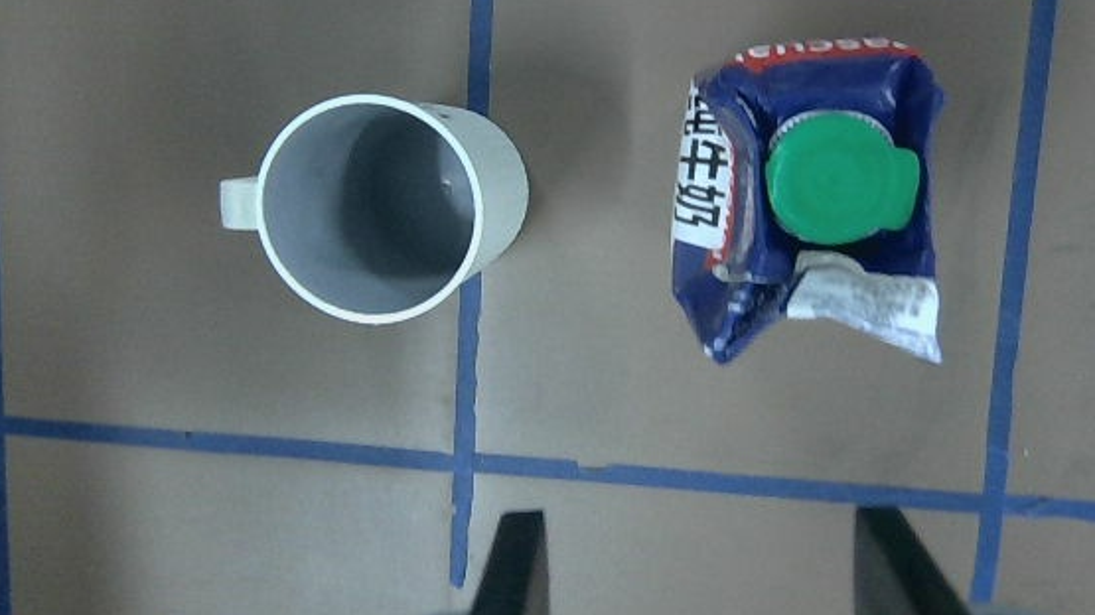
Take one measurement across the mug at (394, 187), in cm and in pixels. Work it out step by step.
True size ~ 10.1 cm
Endpoints: (287, 282), (478, 114)
Size in pixels = sqrt((478 - 287)**2 + (282 - 114)**2) = 254 px
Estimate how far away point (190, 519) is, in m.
0.45
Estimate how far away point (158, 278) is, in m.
0.44
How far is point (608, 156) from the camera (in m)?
0.41
